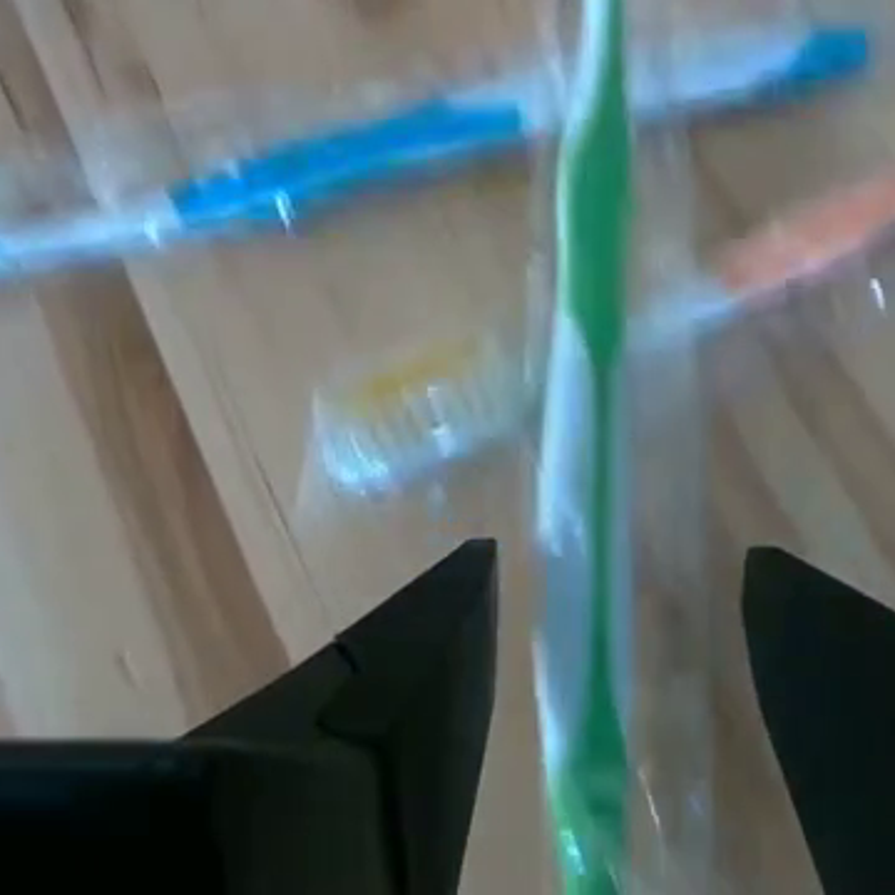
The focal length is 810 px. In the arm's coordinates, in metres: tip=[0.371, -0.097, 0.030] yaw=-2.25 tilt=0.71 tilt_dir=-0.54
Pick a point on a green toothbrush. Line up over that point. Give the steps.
Green toothbrush: pixel (582, 500)
Where the gripper would land: (629, 610)
Gap right in the image ≈ -0.007 m
Gap up in the image ≈ 0.018 m
Image right, in the arm's axes = (cos(yaw), sin(yaw)) = (cos(-2.25), sin(-2.25)) = (-0.628, -0.778)
Image up, in the arm's axes = (-sin(yaw), cos(yaw)) = (0.778, -0.628)
Move = gap right × image right + gap up × image up = -0.007 × (-0.628, -0.778) + 0.018 × (0.778, -0.628) = (0.018, -0.006) m
Target = tip + move = (0.371, -0.097) + (0.018, -0.006) = (0.389, -0.103) m
Distance to move = √(0.018² + (-0.006)²) = 0.019 m
Lined up to begin with (within 0.02 m)? 0.019 < 0.02, so yes
